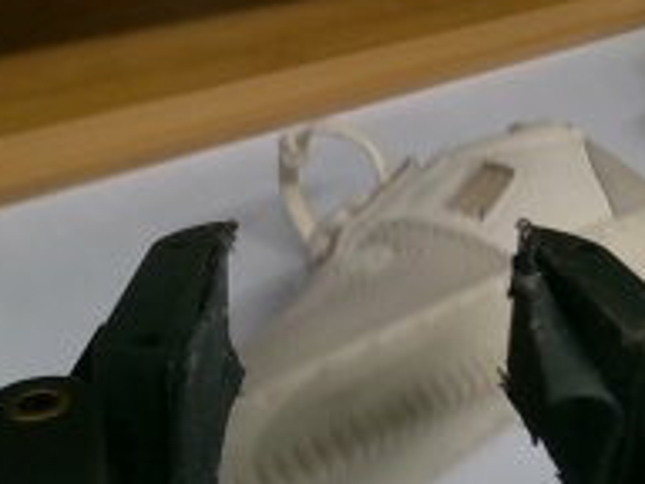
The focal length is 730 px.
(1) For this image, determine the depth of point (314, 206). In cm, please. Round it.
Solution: Roughly 25 cm from the viewpoint.
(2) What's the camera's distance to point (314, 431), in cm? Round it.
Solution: Depth: 14 cm.
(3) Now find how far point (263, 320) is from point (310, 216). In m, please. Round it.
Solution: It's about 0.04 m.
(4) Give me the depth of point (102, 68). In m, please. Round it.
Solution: About 0.26 m from the camera.
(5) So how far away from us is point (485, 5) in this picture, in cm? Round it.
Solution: Close to 34 cm.
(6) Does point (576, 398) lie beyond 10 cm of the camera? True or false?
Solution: False
